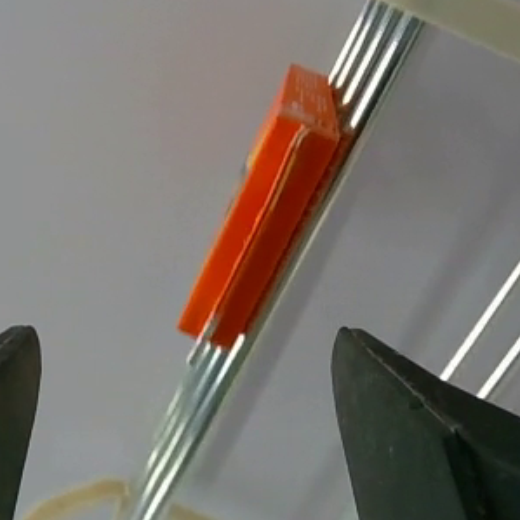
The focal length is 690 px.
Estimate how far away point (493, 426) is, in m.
0.09
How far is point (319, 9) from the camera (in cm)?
41.1
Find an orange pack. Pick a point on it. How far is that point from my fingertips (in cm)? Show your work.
Where the fingertips would meet: at (172, 332), depth: about 14.9 cm
Orange pack: at (300, 136), depth: about 24.8 cm
Forward = object depth - fingertip depth = 24.8 - 14.9 = 9.9 cm
Right of the fingertips: about 4.4 cm
Down from the fingertips: about -5.9 cm
Straight-line distance = sqrt(forward^2 + right^2 + down^2) = sqrt(9.9^2 + 4.4^2 + (-5.9)^2) = 12.3 cm
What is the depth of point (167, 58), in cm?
43.5
